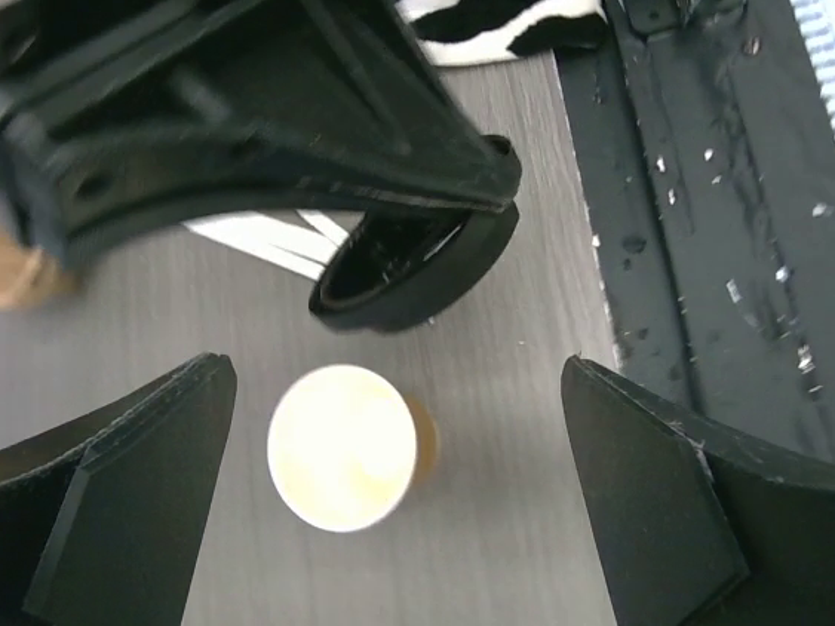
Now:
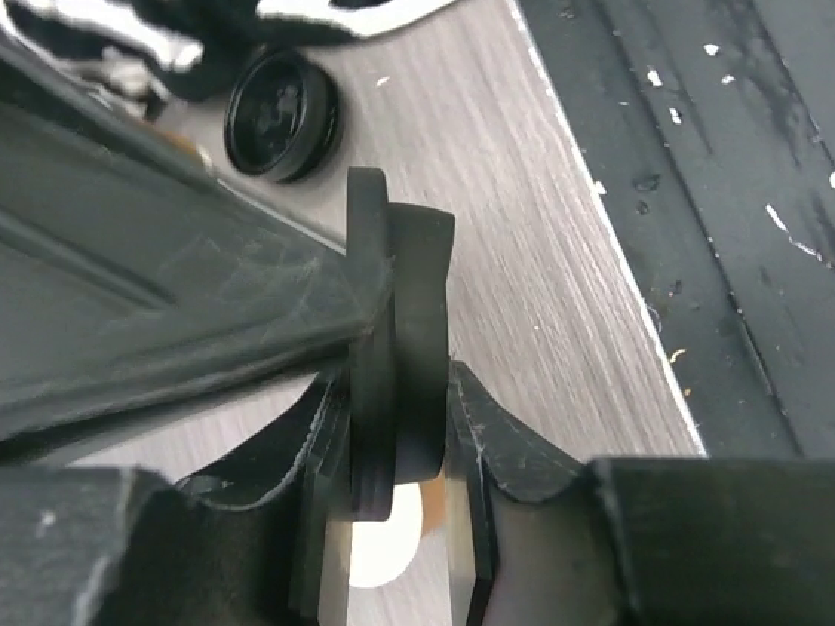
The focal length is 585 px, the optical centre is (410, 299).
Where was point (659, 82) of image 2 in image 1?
[663, 168]
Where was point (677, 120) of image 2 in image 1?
[672, 201]
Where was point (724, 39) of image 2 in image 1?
[719, 149]
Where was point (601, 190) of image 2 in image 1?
[596, 243]
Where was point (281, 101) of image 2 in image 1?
hidden
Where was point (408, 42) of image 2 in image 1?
[461, 80]
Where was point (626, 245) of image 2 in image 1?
[609, 292]
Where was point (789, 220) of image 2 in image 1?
[742, 297]
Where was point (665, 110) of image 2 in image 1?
[664, 191]
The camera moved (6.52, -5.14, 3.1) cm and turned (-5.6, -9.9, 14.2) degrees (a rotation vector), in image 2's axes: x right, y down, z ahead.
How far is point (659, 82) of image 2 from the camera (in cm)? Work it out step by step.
Same point in image 1: (663, 168)
Lens distortion: small
Corrected for the turn = (663, 168) rotated by (5.6, 9.9, -14.2) degrees = (750, 11)
Shift in x = 750 - 659 = 91 px
Pixels from centre = 750 - 410 = 340 px
Depth = (focal length * move right - pixels from centre * move ahead) / shift = (585 * 6.52 - 340 * 3.1) / 91 = (3814.2 - 1054) / 91 = 2760.2 / 91 = 30.3 cm
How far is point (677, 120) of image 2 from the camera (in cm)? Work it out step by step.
Same point in image 1: (672, 201)
Lens distortion: small
Corrected for the turn = (672, 201) rotated by (5.6, 9.9, -14.2) degrees = (769, 45)
Shift in x = 769 - 677 = 92 px
Pixels from centre = 769 - 410 = 359 px
Depth = (focal length * move right - pixels from centre * move ahead) / shift = (585 * 6.52 - 359 * 3.1) / 92 = (3814.2 - 1112.9) / 92 = 2701.3 / 92 = 29.4 cm
